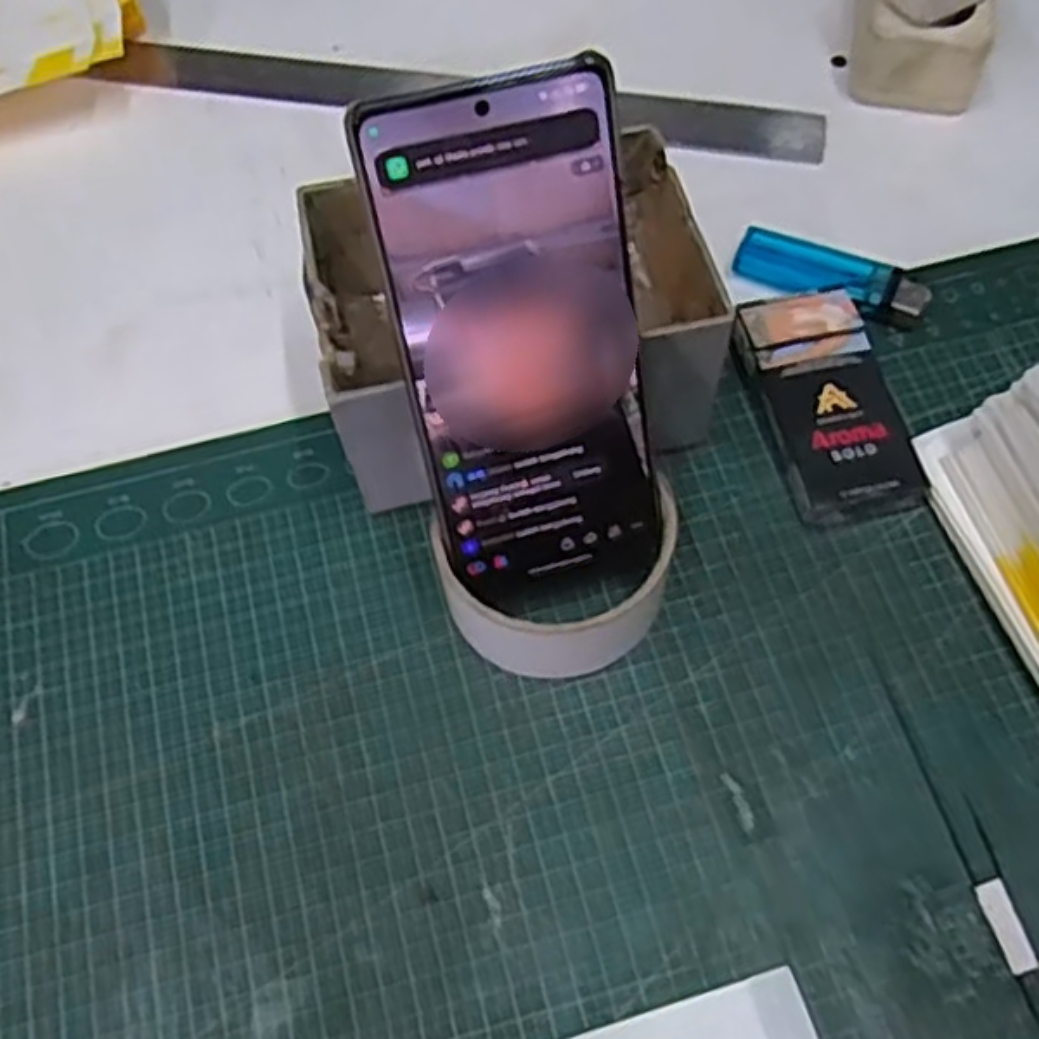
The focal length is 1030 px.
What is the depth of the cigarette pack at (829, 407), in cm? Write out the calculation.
Opposite edges: (780, 297), (868, 518)
Real size parallel to the image plane ~ 9.5 cm
Size in the image = sqrt((868 - 780)**2 + (518 - 297)**2) = 238 px
Depth = focal length * real size / size in the image = 1030 * 9.5 / 238 = 41.1 cm
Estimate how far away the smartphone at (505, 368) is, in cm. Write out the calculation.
Opposite edges: (473, 81), (584, 583)
Real size parallel to the image plane ~ 16.4 cm
Size in the image = sqrt((584 - 473)**2 + (583 - 81)**2) = 514 px
Depth = focal length * real size / size in the image = 1030 * 16.4 / 514 = 32.9 cm
